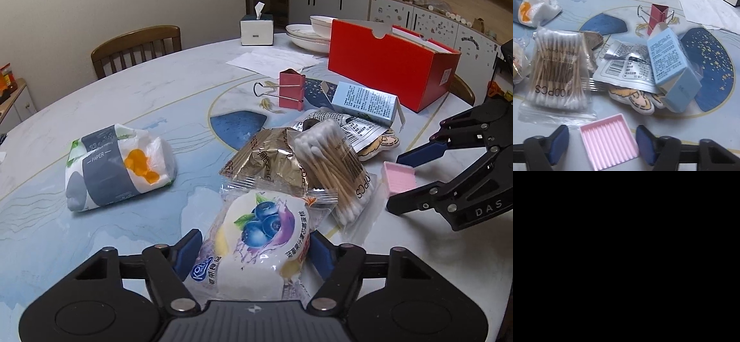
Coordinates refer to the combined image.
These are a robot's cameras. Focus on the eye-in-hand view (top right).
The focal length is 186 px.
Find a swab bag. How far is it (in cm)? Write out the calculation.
Position in the image: (557, 70)
Edges: (555, 125), (567, 31)
Apparent size = √((567 - 555)² + (125 - 31)²) = 95 px
Actual size ≈ 9.0 cm
Depth = focal length · actual size / apparent size = 186 · 9.0 / 95 = 17.6 cm
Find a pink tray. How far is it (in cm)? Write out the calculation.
Position in the image: (609, 141)
Edges: (585, 150), (631, 134)
Apparent size = √((631 - 585)² + (150 - 134)²) = 49 px
Actual size ≈ 4.4 cm
Depth = focal length · actual size / apparent size = 186 · 4.4 / 49 = 16.7 cm
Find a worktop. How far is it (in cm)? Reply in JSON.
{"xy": [719, 135], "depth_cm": 16.4}
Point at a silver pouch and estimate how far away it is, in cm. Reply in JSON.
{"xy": [624, 70], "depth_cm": 18.3}
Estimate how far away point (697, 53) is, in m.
0.250
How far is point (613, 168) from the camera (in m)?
0.147
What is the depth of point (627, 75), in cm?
17.8
